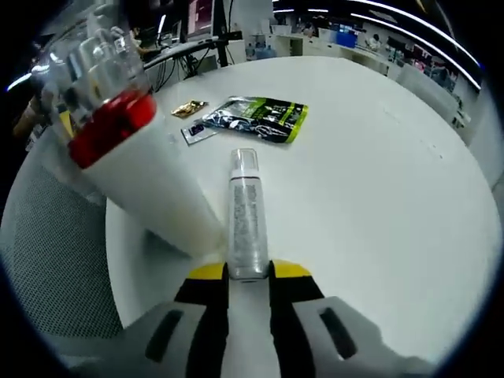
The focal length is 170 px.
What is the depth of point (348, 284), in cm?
10.3
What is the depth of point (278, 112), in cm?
24.4
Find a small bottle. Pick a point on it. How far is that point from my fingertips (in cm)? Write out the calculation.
Where the fingertips would meet: pixel (264, 256), depth: about 12.8 cm
Small bottle: pixel (247, 253), depth: about 10.4 cm
Forward = object depth - fingertip depth = 10.4 - 12.8 = -2.4 cm
Right of the fingertips: about -1.3 cm
Down from the fingertips: about -1.2 cm
Distance = sqrt(forward^2 + right^2 + down^2) = sqrt((-2.4)^2 + (-1.3)^2 + (-1.2)^2) = 3.0 cm
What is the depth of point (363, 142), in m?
0.195
